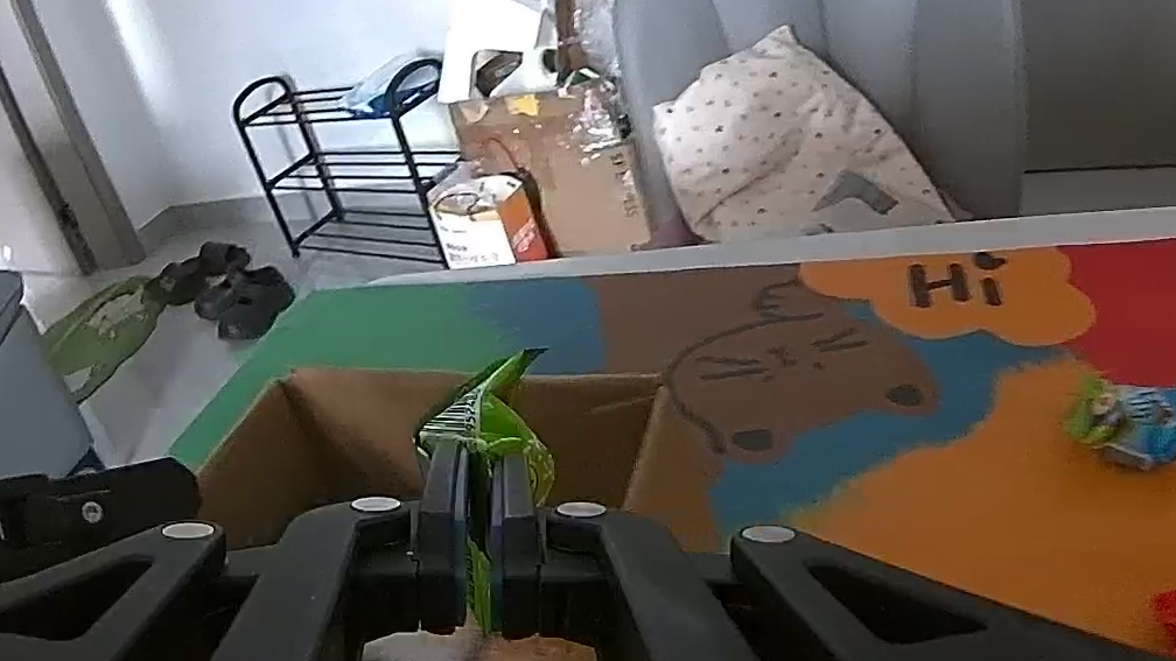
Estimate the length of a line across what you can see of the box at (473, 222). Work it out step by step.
Real size ~ 22.0 cm
Opposite edges: (434, 228), (535, 215)
Size in pixels = sqrt((535 - 434)**2 + (228 - 215)**2) = 102 px
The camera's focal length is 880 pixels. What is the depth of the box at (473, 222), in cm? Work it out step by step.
Distance = focal length * real size / size in pixels = 880 * 22.0 / 102 = 189.8 cm
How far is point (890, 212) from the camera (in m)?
0.848
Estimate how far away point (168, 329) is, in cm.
236.0
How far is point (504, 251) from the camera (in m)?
1.852
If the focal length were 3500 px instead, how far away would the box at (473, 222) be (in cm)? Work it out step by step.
Distance = focal length * real size / size in pixels = 3500 * 22.0 / 102 = 754.9 cm
